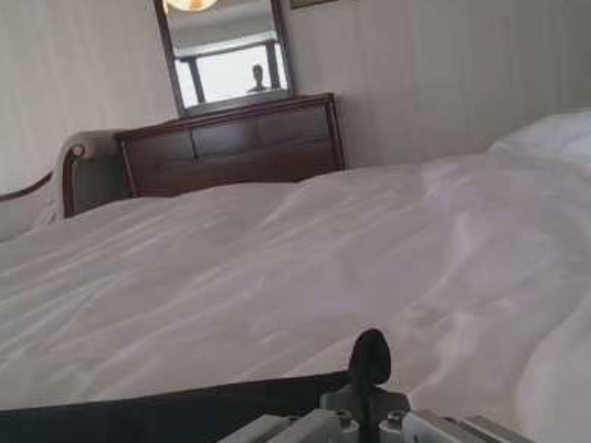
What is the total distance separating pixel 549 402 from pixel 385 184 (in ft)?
2.87

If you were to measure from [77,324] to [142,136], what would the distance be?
8.953 feet

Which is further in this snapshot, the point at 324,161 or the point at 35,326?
the point at 324,161

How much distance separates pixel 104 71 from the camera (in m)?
3.62

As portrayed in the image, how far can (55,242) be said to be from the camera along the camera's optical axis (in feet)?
3.83

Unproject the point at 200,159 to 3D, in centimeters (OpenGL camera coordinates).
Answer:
(-48.4, 31.5, -315.8)

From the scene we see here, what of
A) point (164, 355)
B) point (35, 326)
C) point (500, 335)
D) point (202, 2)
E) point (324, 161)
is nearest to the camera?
point (500, 335)

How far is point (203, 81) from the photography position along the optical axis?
11.636 ft

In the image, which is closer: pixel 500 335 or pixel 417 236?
pixel 500 335

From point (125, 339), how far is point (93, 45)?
3452 mm

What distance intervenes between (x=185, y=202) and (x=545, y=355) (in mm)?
1103

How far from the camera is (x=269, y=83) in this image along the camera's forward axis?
3.51 meters

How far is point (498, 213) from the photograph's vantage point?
2.212 feet

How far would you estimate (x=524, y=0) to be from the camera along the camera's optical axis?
3283 mm

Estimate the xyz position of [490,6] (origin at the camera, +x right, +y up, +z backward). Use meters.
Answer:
(1.078, 1.180, -3.310)

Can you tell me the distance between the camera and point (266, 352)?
43.8cm

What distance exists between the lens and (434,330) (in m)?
0.42

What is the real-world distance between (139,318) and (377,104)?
10.139 ft

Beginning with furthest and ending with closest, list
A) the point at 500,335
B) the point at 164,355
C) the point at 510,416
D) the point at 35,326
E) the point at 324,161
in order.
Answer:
the point at 324,161, the point at 35,326, the point at 164,355, the point at 500,335, the point at 510,416

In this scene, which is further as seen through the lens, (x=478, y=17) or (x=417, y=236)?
(x=478, y=17)

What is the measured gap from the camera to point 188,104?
354.8 centimetres

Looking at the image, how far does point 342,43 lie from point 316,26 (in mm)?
172

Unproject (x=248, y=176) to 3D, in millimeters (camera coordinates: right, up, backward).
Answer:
(-240, 229, -3135)
